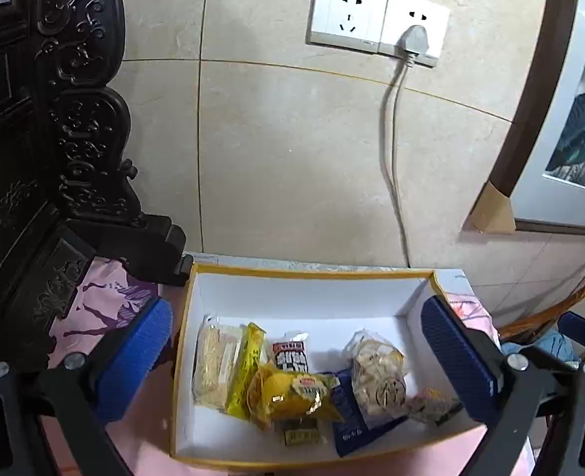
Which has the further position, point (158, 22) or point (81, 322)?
point (81, 322)

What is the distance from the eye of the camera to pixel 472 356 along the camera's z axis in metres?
0.074

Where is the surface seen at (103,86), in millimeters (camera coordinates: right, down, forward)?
(-208, -159, 258)

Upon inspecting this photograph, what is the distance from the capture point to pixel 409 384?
1.279 feet

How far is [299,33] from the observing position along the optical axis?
0.996 ft

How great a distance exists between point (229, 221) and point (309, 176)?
15.2cm

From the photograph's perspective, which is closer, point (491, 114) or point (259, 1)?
point (259, 1)

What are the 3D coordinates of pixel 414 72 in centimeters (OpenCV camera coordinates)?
(16.1, -21.3, 33.5)

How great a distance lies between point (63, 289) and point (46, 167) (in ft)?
0.549

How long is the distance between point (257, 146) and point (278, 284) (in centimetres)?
18.8

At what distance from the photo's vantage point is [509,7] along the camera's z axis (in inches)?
9.93

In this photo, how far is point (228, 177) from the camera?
1.438 feet

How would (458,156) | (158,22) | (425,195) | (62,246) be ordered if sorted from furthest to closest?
(425,195), (458,156), (62,246), (158,22)

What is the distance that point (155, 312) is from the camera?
10.0 cm

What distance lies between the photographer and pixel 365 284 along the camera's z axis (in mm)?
401

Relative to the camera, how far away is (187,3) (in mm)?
268

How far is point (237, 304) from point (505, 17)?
565 millimetres
